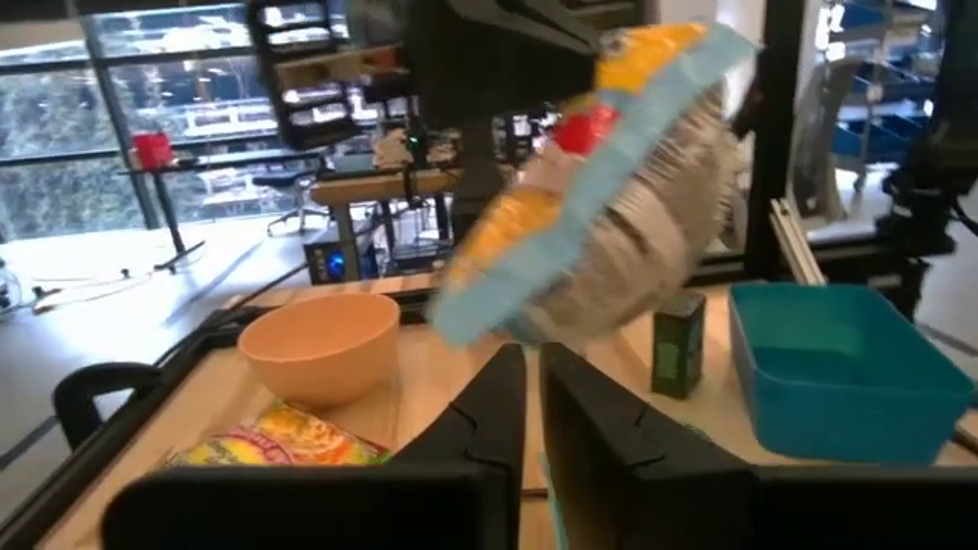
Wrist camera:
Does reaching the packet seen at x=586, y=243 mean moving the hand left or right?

right

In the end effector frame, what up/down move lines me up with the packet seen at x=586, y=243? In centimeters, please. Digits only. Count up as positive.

+1.7

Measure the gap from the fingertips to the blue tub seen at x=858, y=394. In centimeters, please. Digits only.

31.5

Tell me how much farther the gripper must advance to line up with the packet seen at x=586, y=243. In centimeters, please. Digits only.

4.0

